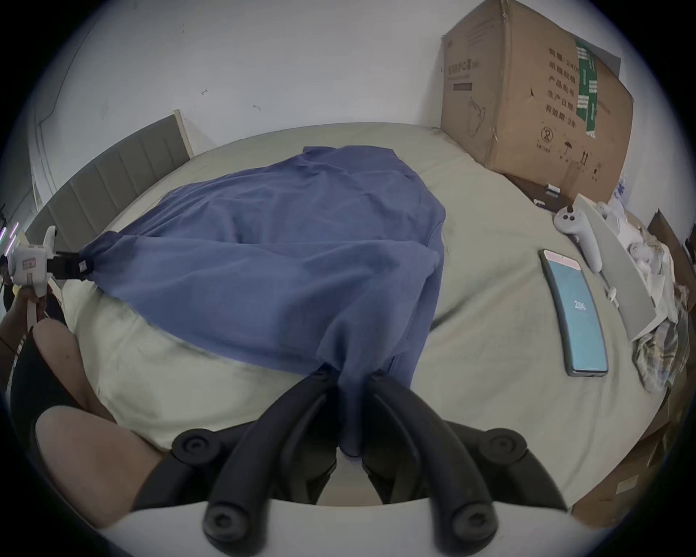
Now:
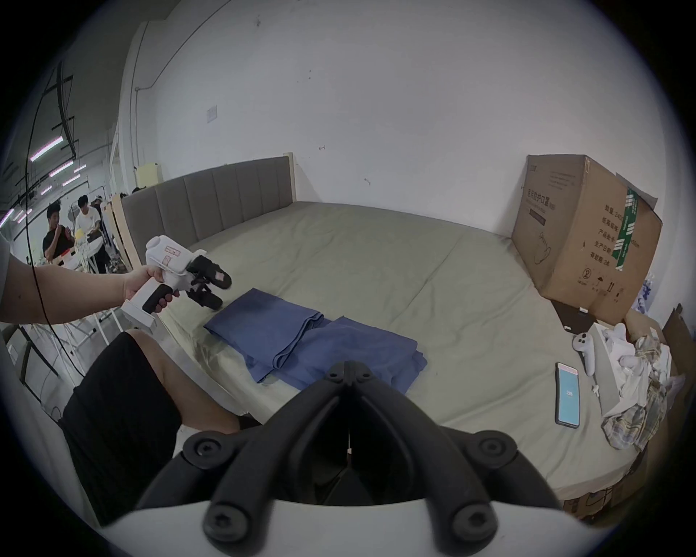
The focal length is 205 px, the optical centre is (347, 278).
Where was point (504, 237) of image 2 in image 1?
[430, 127]
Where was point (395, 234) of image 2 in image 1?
[278, 143]
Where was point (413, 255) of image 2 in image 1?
[288, 154]
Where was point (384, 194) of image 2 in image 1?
[278, 114]
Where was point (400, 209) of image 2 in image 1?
[299, 124]
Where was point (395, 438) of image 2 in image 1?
on the gripper
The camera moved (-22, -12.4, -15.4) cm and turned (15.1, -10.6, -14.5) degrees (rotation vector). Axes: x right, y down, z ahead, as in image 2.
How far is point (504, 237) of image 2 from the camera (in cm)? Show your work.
Same point in image 1: (430, 127)
Lens distortion: too large to triangulate
Estimated depth ≈ 92.4 cm
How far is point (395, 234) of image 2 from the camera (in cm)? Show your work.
Same point in image 1: (278, 143)
Lens distortion: too large to triangulate
Estimated depth ≈ 85.0 cm
